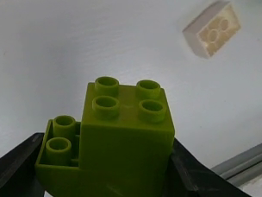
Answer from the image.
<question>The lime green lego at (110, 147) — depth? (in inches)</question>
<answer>The depth is 4.6 inches.</answer>
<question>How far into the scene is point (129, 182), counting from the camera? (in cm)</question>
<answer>I'd estimate 12.4 centimetres.</answer>
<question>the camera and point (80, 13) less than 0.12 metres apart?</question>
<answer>no</answer>
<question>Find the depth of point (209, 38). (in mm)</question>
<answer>I'd say 323 millimetres.</answer>
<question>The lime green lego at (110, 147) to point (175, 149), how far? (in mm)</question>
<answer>That's roughly 25 millimetres.</answer>
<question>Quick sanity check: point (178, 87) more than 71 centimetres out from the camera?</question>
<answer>no</answer>
